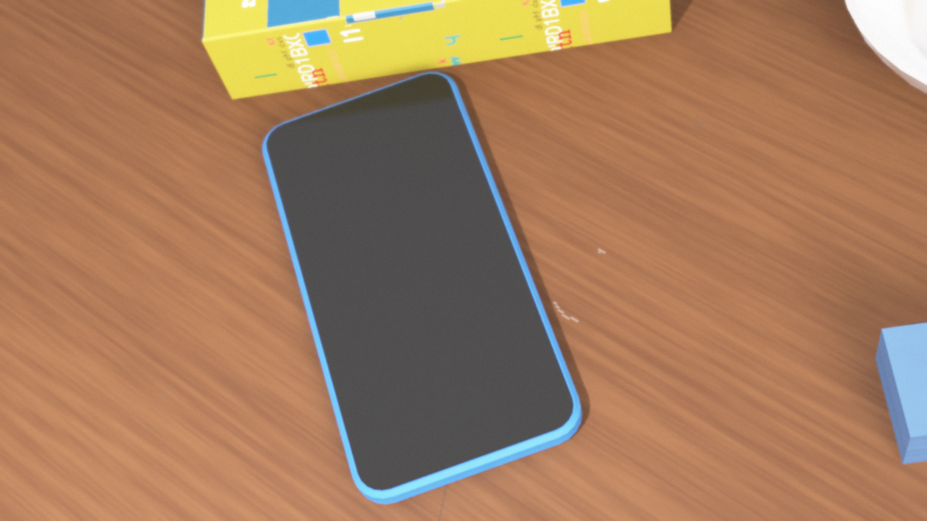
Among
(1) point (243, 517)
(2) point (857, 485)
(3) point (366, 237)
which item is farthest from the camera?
(3) point (366, 237)

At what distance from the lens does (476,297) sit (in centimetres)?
44.4

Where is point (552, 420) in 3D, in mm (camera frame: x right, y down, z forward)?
(28, 50, 418)

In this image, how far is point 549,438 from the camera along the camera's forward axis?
0.416m

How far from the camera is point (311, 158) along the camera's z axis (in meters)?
0.485

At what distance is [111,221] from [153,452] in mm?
98

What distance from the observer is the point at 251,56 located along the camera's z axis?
49.4 centimetres

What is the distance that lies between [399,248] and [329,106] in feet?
0.229

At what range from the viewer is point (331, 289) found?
45.6cm

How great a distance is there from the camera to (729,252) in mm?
446

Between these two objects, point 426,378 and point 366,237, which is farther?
point 366,237

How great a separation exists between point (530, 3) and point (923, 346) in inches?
7.15

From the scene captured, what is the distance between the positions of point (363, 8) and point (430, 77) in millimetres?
36

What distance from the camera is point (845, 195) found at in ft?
1.475

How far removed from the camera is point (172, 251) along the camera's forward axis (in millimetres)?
485

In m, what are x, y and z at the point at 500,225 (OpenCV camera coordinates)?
(0.012, -0.012, 0.457)

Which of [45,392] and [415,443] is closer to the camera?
[415,443]
